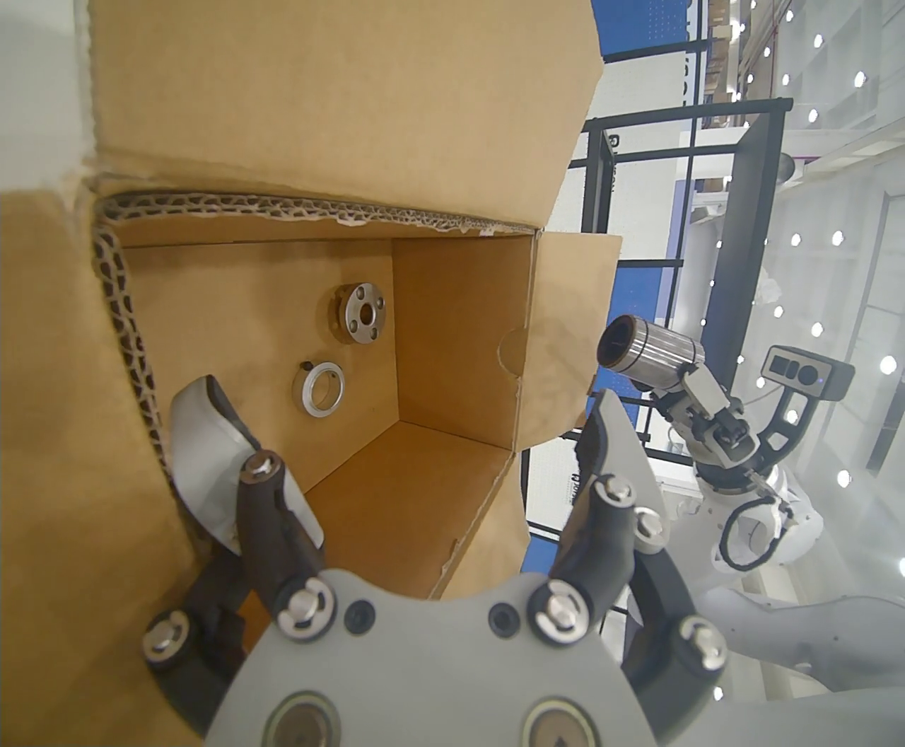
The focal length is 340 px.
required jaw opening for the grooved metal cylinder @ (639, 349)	5.1 cm
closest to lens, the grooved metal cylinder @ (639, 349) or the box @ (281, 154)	The box
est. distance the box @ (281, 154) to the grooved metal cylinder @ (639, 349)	29.4 cm
